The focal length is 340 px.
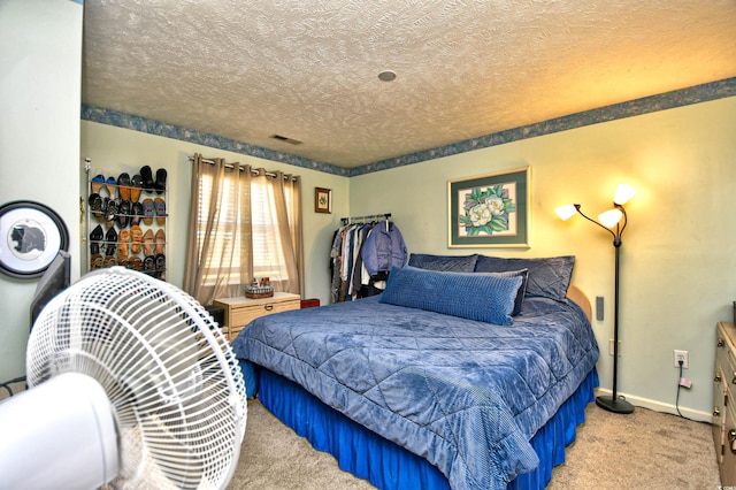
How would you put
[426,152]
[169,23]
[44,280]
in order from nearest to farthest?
1. [44,280]
2. [169,23]
3. [426,152]

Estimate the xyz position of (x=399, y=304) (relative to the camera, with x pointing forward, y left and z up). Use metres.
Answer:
(2.66, -0.25, -0.47)

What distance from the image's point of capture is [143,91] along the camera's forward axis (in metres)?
2.37

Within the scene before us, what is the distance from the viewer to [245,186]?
351 centimetres

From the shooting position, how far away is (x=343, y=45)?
6.00ft

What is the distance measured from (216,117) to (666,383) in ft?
12.9

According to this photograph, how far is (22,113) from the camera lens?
1.28 metres

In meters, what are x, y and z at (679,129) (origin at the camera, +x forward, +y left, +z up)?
(2.33, -2.15, 0.80)

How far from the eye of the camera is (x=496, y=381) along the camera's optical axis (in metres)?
1.28

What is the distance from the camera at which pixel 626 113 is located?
8.29 ft

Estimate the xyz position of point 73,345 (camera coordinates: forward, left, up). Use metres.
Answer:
(0.62, 0.55, -0.19)

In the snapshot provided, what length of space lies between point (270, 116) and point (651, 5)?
8.00 feet

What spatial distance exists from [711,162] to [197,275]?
4.03m

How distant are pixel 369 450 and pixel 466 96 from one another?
2.31 metres

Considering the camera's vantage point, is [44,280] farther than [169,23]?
No

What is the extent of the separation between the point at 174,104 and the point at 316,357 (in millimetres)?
2215

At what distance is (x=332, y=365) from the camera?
1.68 metres

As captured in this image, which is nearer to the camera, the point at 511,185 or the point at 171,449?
the point at 171,449

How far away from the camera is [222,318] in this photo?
9.94ft

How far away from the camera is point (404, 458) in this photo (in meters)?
1.44

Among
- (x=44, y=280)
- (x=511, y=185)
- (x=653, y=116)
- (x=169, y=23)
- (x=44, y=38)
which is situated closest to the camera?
(x=44, y=280)

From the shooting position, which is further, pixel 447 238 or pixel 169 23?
pixel 447 238

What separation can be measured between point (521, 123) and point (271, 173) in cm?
254
